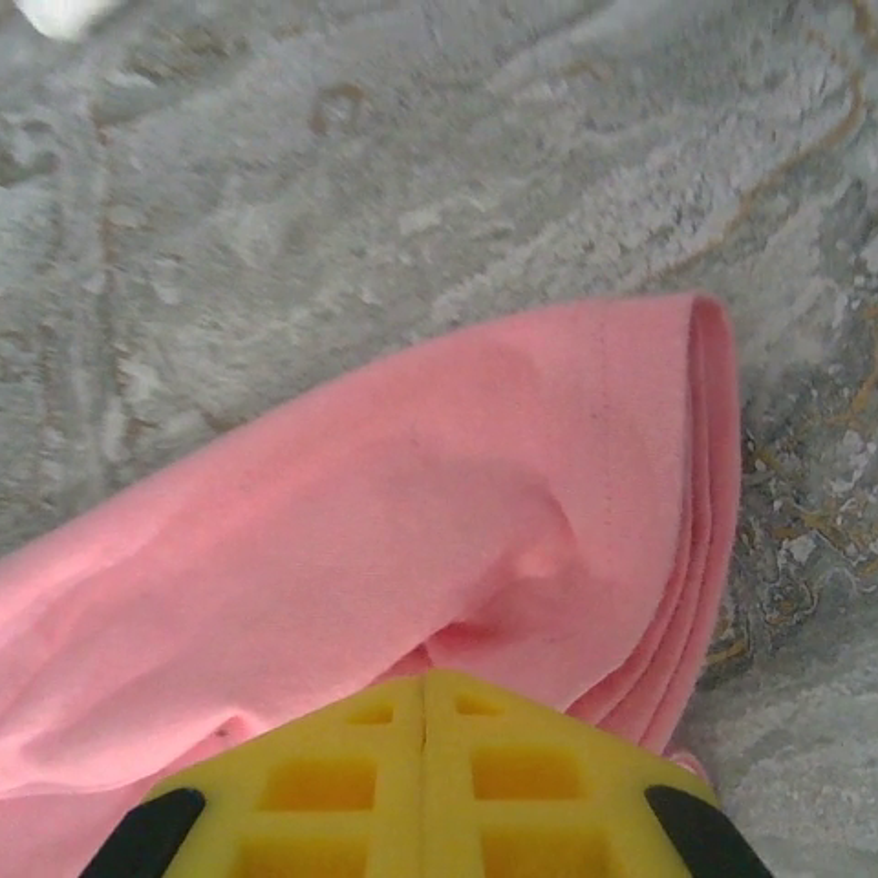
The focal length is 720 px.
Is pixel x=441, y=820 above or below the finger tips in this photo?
below
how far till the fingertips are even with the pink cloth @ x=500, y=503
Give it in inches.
2.3
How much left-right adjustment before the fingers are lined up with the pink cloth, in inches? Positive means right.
0.6
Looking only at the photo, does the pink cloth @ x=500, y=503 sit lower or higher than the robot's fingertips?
higher
